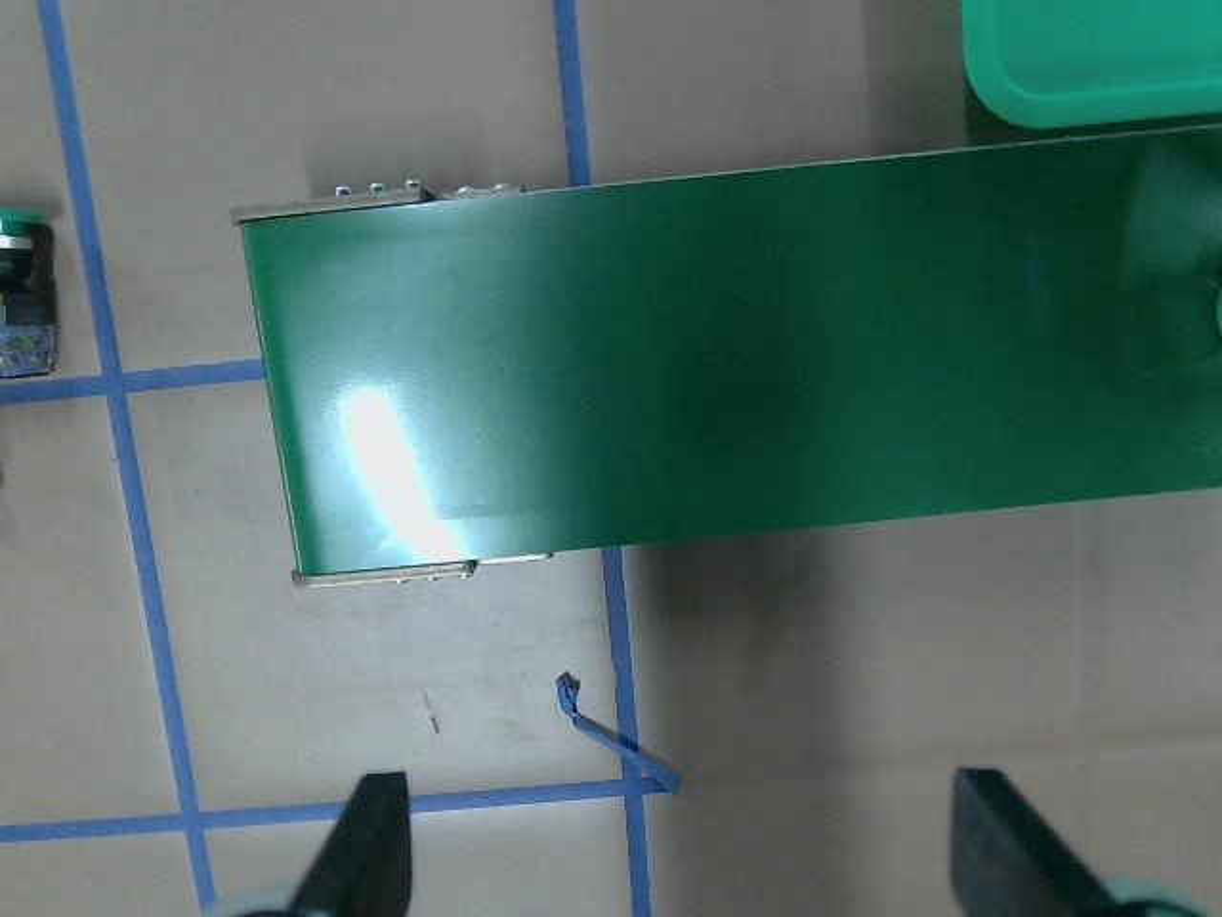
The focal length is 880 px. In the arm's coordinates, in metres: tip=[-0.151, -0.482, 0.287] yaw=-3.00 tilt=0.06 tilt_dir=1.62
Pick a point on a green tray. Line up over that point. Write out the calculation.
Green tray: pixel (1051, 62)
Spot straight below the gripper: (648, 512)
Offset right in the image ≈ 0.192 m
Offset up in the image ≈ 0.199 m
Image right, in the arm's axes = (cos(yaw), sin(yaw)) = (cos(-3.00), sin(-3.00)) = (-0.990, -0.141)
Image up, in the arm's axes = (-sin(yaw), cos(yaw)) = (0.141, -0.990)
Move = offset right × image right + offset up × image up = 0.192 × (-0.990, -0.141) + 0.199 × (0.141, -0.990) = (-0.162, -0.224) m
Goal = tip + move = (-0.151, -0.482) + (-0.162, -0.224) = (-0.313, -0.706) m
Length of the move = √((-0.162)² + (-0.224)²) = 0.276 m
Lined up before the move (within 0.02 m)? 0.276 ≥ 0.02, so no
